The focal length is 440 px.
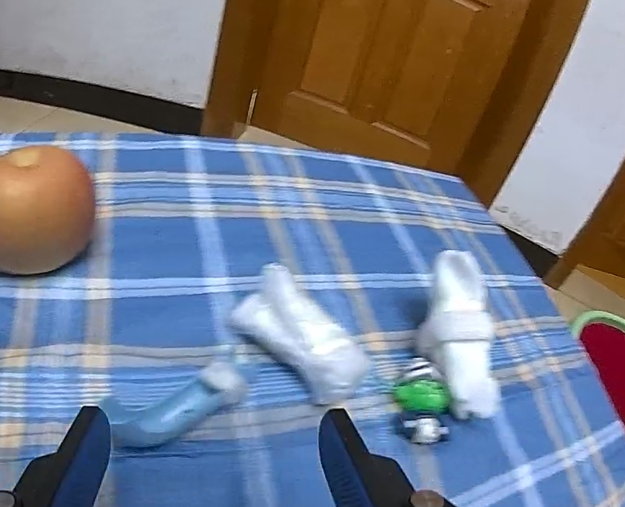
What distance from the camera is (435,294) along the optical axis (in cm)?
24.4

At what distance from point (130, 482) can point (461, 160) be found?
1586mm

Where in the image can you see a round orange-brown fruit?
(31, 210)

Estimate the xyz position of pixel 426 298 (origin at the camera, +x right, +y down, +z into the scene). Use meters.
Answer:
(0.078, 0.029, 0.295)

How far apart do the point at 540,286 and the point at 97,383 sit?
36.5 cm

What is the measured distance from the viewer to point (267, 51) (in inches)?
57.32

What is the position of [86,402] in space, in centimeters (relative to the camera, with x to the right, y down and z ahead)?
(-9.5, 6.3, 16.3)

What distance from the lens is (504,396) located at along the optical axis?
251mm

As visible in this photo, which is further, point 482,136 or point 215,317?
point 482,136

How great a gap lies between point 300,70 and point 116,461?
5.012ft

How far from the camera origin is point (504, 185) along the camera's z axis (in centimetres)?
135.7

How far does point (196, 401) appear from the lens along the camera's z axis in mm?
177

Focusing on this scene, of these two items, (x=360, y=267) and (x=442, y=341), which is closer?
(x=442, y=341)

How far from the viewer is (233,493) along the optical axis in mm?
158

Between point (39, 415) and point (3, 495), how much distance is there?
0.109m

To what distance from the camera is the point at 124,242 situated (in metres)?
0.242

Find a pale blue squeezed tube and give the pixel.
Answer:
[170, 413]

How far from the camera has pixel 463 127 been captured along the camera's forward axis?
1.482 m

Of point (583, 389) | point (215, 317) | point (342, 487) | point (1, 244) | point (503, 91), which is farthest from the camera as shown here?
point (503, 91)
